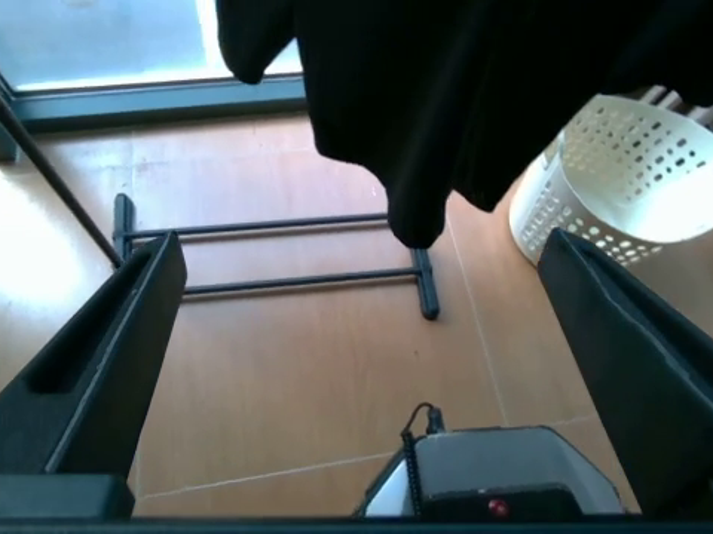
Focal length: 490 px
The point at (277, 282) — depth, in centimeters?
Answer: roughly 122.2 cm
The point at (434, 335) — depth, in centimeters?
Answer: roughly 122.4 cm
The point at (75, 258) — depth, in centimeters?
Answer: roughly 119.5 cm
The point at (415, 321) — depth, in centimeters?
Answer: roughly 123.5 cm
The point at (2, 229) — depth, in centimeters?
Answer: roughly 120.6 cm
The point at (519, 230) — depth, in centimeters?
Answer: roughly 130.8 cm
